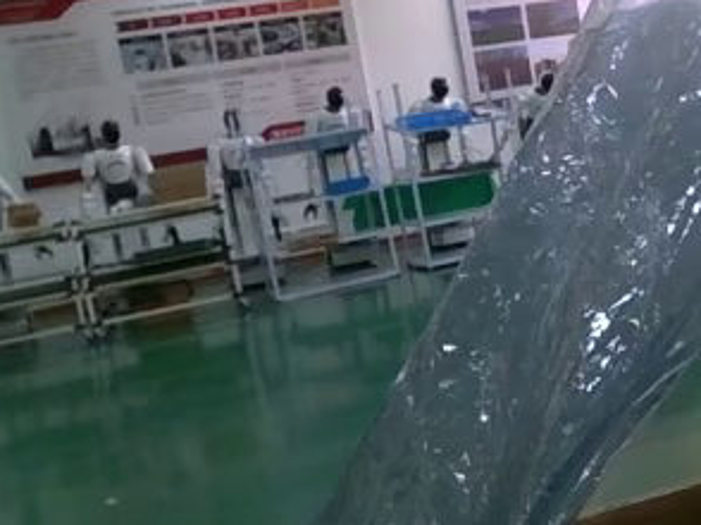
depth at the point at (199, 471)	330.8 cm.
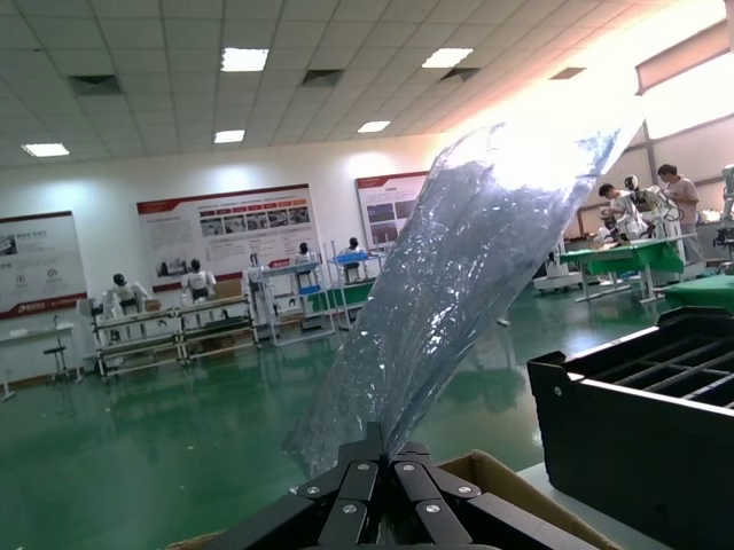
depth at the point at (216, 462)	264.4 cm.
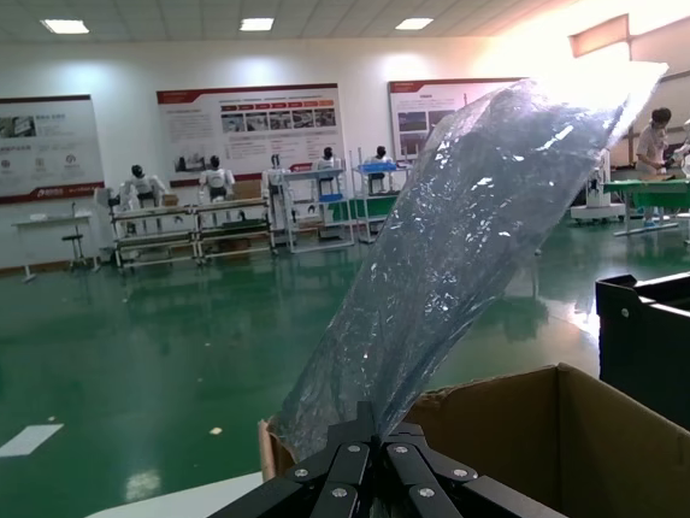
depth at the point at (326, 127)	745.8 cm.
